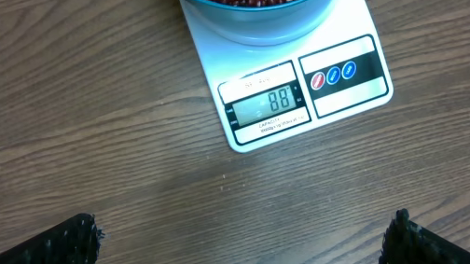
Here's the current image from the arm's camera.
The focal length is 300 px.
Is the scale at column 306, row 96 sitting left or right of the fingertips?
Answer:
right
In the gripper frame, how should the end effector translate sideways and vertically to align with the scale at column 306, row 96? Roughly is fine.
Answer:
right: 0.05 m, then down: 0.02 m
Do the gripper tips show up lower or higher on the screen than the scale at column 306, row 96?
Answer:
lower
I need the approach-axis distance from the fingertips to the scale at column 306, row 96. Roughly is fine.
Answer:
0.18 m
